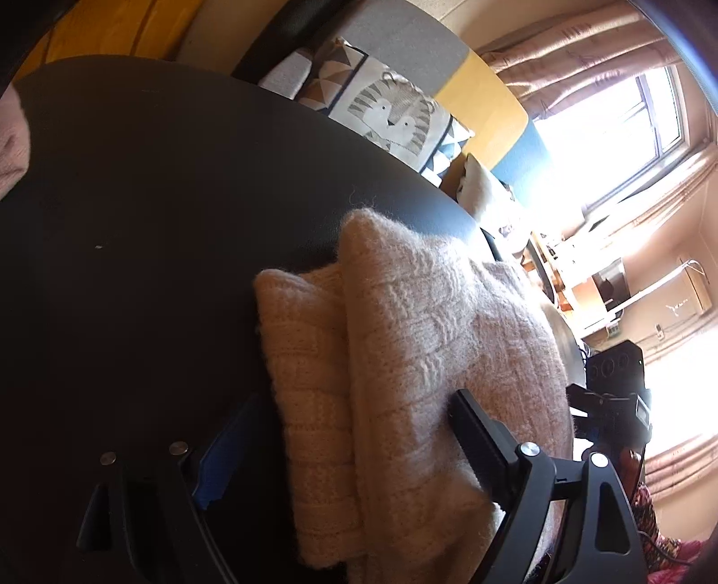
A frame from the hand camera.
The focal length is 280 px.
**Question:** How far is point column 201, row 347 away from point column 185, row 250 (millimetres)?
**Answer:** Roughly 58 mm

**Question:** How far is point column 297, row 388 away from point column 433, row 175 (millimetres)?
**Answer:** Roughly 844 mm

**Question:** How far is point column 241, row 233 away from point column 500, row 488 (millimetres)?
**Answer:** Roughly 185 mm

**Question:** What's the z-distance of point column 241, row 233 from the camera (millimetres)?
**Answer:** Roughly 160 mm

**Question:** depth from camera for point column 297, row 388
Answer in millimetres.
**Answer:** Roughly 109 mm

